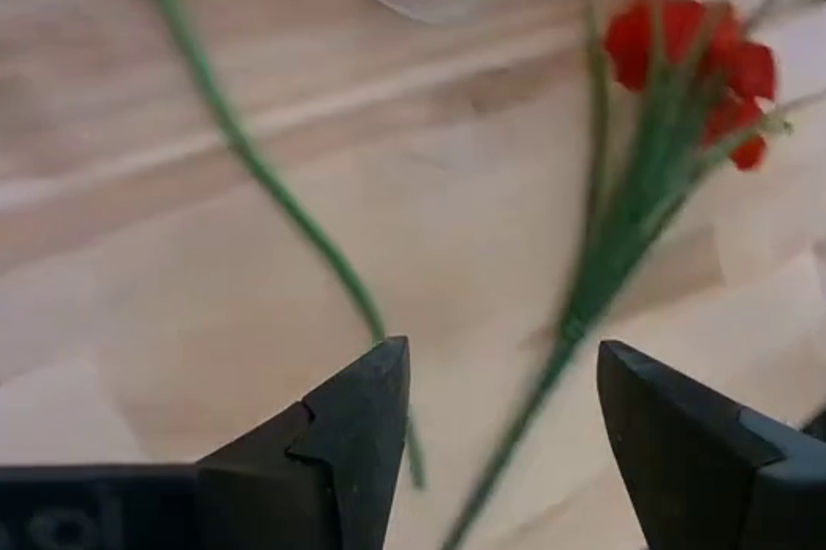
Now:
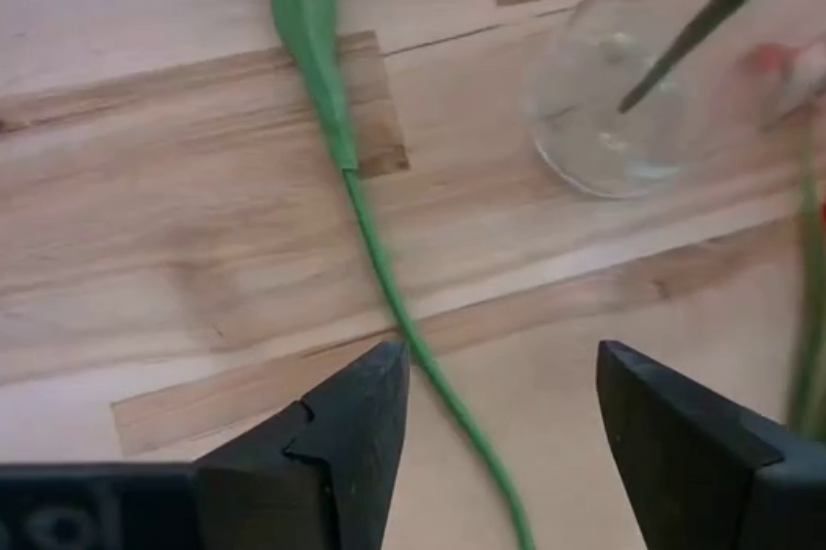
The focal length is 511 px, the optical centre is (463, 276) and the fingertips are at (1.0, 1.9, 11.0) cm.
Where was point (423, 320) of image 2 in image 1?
[260, 136]
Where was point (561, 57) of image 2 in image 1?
out of view
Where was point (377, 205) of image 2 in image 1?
[202, 21]
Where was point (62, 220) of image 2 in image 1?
out of view
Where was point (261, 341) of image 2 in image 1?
[85, 163]
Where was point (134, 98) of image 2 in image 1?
out of view
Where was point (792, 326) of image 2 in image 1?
[584, 139]
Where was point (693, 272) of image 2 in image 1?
[504, 92]
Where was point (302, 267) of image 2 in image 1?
[118, 86]
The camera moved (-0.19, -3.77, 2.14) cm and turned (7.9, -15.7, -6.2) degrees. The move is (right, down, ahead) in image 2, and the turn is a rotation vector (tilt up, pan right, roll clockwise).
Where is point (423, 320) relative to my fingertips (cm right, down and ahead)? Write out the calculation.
Same point in image 1: (260, 136)
Lens distortion: small
With the camera's turn undone = (260, 136) rotated by (-7.9, 15.7, 6.2) degrees = (424, 204)
Shift in y = 204 - 320 = -116 px
Pixels from centre = 204 - 276 = -72 px
Depth = (focal length · move down - pixels from centre · move ahead) / shift = (511 · (-3.77) - (-72) · 2.14) / (-116) = (-1926.47 - (-154.08)) / (-116) = -1772.39 / (-116) = 15.3 cm
Right of the camera = (x - centre x) · depth / focal length = (423 - 463) · 15.3 / 511 = -1.2 cm
Down from the camera = (y - centre y) · depth / focal length = (320 - 276) · 15.3 / 511 = 1.3 cm
From the fingertips = (right, down, depth) - fingertips = (-1.2, 1.3, 15.3) - (1.0, 1.9, 11.0) = (-2.2, -0.6, 4.3) cm
Would closing now pinch that exact spot? no
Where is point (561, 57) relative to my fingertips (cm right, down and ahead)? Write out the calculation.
Same point in image 1: out of view, so can't triangulate
Estimated depth ≈ 16.1 cm
Right of the camera = (x - centre x) · depth / focal length = (561 - 463) · 16.1 / 511 = 3.1 cm
Down from the camera = (y - centre y) · depth / focal length = (57 - 276) · 16.1 / 511 = -6.9 cm
From the fingertips = (right, down, depth) - fingertips = (3.1, -6.9, 16.1) - (1.0, 1.9, 11.0) = (2.1, -8.8, 5.1) cm
Would closing now pinch that exact spot? no
